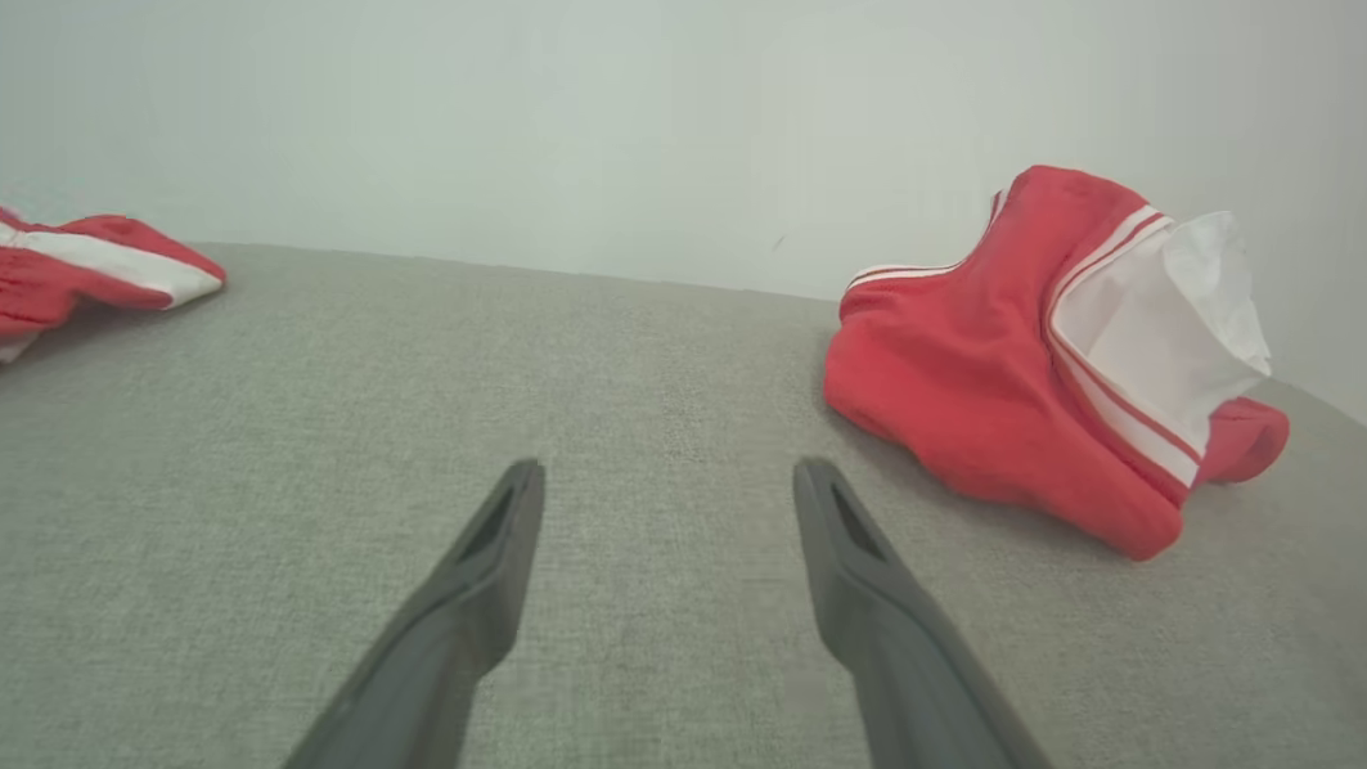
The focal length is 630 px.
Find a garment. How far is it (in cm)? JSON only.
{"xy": [1052, 361], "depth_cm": 26.8}
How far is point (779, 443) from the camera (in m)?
0.292
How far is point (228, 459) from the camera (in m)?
0.235
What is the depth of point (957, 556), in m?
0.254
